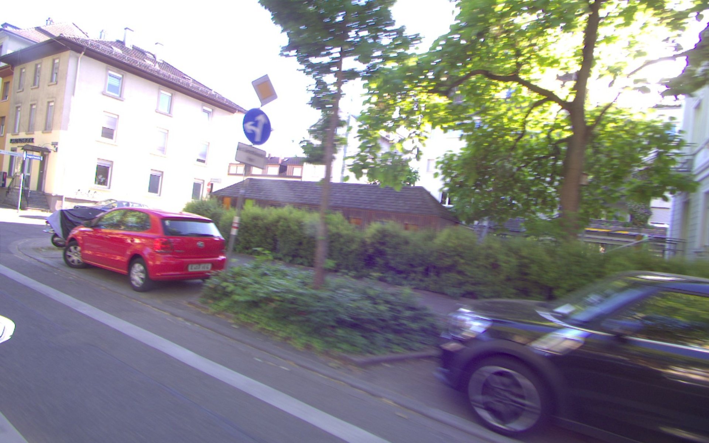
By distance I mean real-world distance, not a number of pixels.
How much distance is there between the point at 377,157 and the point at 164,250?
16.5 feet

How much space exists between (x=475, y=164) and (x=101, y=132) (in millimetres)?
24218

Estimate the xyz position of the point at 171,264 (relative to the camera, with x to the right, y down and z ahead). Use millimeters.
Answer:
(-3222, 551, 6348)

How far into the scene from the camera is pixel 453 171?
41.8ft

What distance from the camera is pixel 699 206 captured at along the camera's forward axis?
42.3 ft

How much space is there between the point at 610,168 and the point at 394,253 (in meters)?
8.01

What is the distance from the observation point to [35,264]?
25.6 ft

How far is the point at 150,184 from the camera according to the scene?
26.6 m

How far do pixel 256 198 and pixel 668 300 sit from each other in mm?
13288

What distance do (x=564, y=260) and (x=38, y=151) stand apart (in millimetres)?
28135

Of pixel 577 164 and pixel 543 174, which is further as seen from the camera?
pixel 543 174

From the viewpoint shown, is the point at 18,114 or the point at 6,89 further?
the point at 6,89

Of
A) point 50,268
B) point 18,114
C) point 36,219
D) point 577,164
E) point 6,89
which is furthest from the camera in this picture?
point 6,89

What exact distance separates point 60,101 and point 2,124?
13.5m

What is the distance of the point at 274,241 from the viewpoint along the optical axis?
1173 centimetres

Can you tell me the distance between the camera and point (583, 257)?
7194 millimetres

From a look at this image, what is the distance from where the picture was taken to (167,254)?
6353 millimetres

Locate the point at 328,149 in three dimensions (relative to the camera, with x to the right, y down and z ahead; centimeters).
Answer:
(-44, -123, 567)

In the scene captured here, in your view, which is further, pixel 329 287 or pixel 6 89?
pixel 6 89

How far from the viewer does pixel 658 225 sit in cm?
2494

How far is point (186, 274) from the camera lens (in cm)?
655

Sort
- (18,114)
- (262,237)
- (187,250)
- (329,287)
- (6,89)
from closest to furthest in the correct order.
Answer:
(329,287) → (187,250) → (262,237) → (18,114) → (6,89)

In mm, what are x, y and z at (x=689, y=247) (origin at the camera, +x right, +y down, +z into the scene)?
(12331, 575, 13483)
